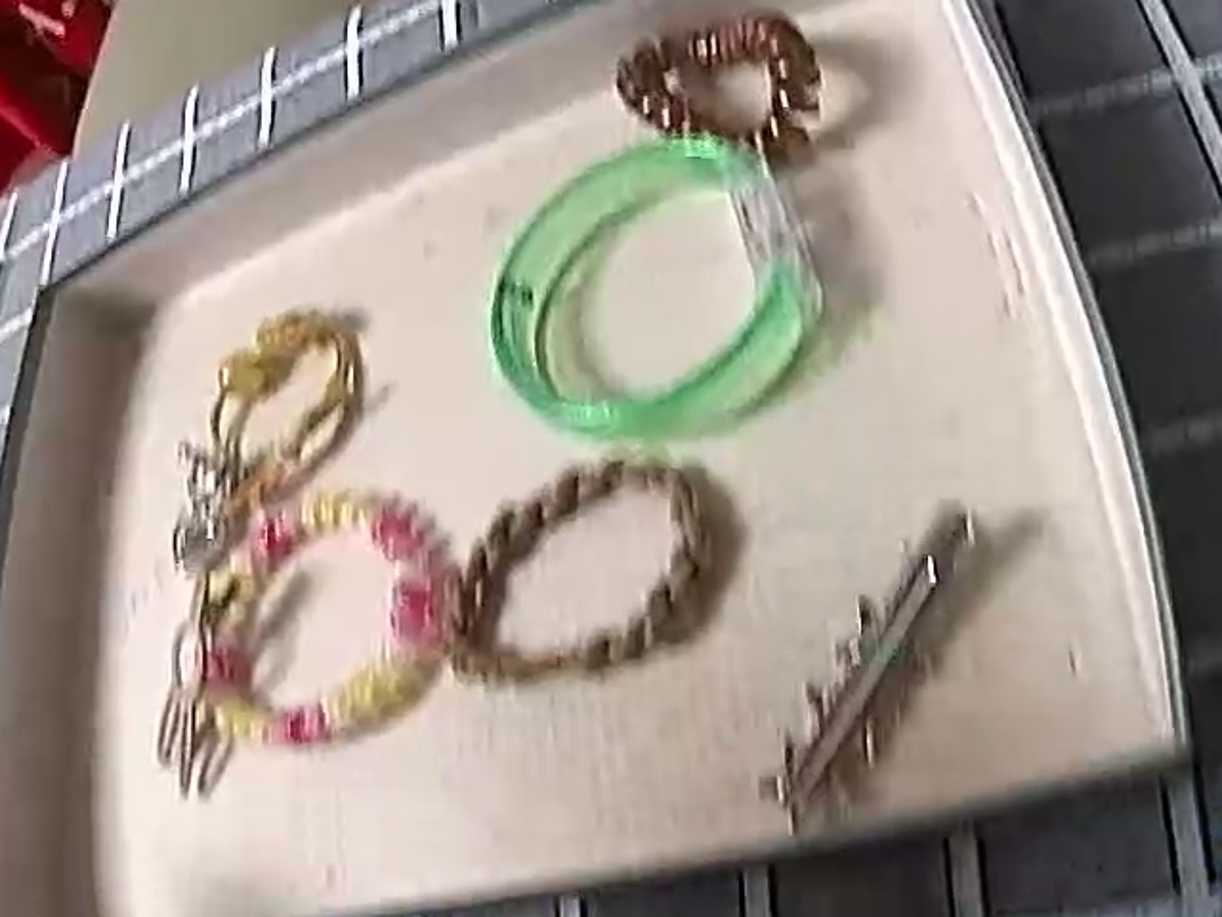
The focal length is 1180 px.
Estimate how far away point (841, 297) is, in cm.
24.0
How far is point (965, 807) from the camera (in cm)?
18.3
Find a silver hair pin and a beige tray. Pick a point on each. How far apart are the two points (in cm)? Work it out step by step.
Silver hair pin: at (825, 759), depth ≈ 20.9 cm
Beige tray: at (953, 379), depth ≈ 22.5 cm
Gap across the image ≈ 7.7 cm
Depth gap = 22.5 − 20.9 = 1.6 cm
Straight-line distance = √(gap across the image² + depth gap²) = √(7.7² + 1.6²) = 7.9 cm
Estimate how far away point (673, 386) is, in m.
0.23
